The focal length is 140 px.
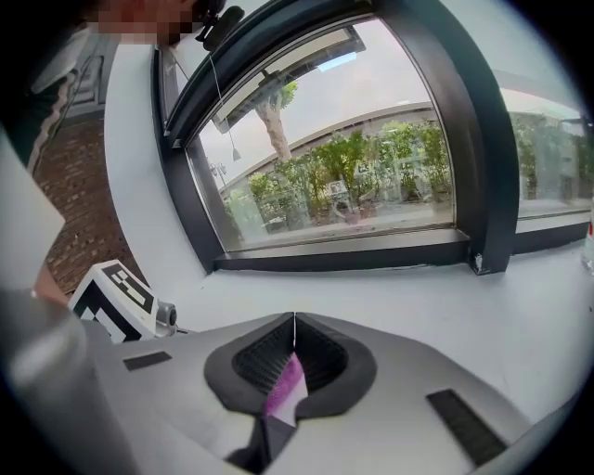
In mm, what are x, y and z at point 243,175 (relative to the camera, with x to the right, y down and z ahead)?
(-194, -241, 465)

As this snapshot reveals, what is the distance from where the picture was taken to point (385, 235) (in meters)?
0.312

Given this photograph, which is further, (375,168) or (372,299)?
(375,168)

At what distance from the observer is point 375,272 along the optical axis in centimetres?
27.8

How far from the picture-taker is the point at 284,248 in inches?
17.72

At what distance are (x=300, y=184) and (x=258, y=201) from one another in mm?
177

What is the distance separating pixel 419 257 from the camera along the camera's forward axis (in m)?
0.227

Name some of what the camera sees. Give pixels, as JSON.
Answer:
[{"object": "dark upright frame post", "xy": [478, 139]}]

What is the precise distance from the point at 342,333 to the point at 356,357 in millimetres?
21

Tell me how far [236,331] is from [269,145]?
46.5 centimetres

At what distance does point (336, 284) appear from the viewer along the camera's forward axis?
0.962ft

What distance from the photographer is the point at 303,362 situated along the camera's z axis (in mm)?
88

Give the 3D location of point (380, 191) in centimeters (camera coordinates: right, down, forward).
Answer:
(19.6, -12.0, 29.5)

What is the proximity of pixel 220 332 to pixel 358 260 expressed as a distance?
0.946 ft

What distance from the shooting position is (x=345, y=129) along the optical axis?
274 millimetres

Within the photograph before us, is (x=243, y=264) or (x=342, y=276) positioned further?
(x=243, y=264)

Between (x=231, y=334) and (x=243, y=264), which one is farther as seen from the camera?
(x=243, y=264)

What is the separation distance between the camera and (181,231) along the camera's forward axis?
530 millimetres
